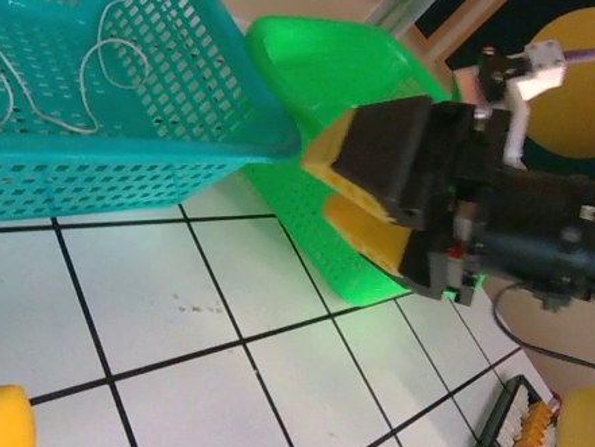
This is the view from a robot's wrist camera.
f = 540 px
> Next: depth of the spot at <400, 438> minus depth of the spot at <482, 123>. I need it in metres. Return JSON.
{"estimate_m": 0.153}
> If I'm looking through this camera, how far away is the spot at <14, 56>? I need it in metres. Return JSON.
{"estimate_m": 0.372}
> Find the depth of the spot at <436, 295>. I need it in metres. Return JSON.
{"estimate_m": 0.299}
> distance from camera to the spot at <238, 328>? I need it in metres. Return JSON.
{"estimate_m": 0.367}
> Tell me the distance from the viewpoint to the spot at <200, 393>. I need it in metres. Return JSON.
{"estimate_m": 0.319}
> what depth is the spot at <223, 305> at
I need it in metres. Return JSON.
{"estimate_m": 0.370}
